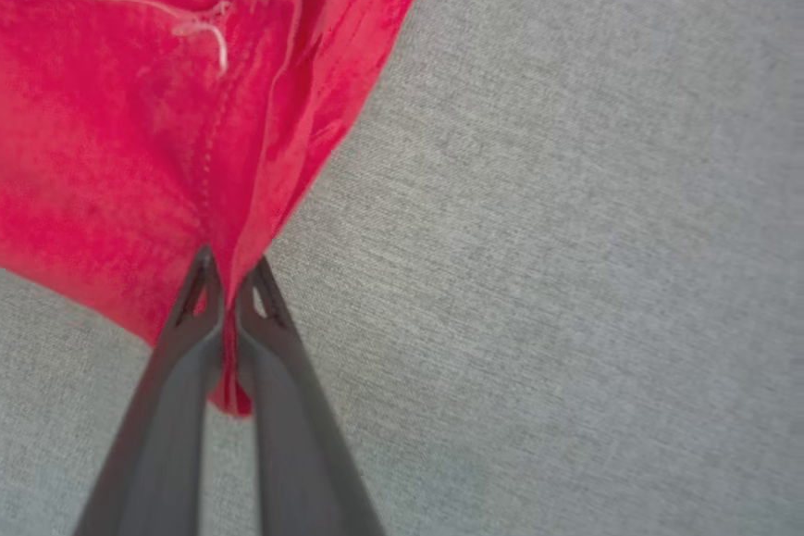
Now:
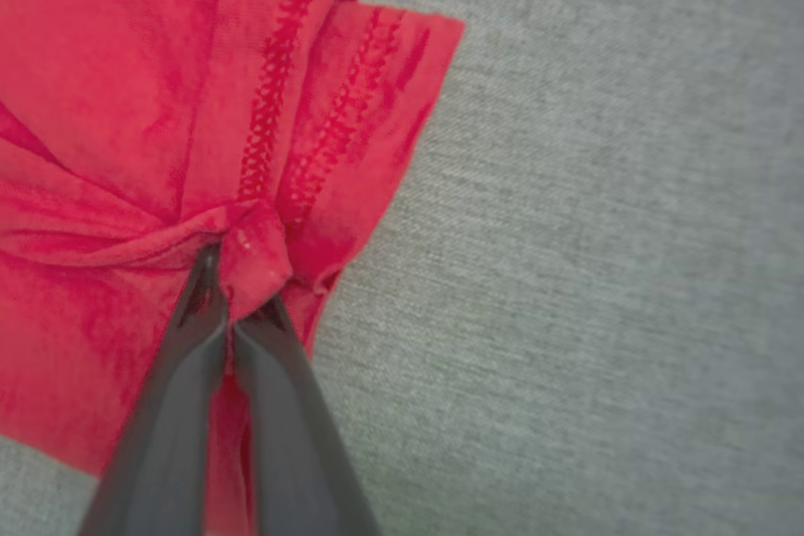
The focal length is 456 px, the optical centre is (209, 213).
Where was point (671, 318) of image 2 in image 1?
[501, 365]
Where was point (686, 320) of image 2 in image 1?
[510, 367]
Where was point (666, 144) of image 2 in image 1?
[521, 249]
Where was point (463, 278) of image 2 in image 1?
[371, 323]
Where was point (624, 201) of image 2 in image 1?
[485, 284]
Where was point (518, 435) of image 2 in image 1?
[391, 428]
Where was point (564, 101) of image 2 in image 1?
[459, 210]
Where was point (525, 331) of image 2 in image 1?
[406, 363]
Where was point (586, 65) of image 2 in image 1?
[479, 186]
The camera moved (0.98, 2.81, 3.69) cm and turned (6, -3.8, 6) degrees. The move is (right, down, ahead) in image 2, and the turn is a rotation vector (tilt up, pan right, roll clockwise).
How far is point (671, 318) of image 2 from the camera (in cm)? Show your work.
In image 1: (501, 365)
Lens distortion: too large to triangulate
Depth by eye ≈ 8.6 cm
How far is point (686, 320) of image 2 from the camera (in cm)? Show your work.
In image 1: (510, 367)
Lens distortion: too large to triangulate
Depth by eye ≈ 8.5 cm
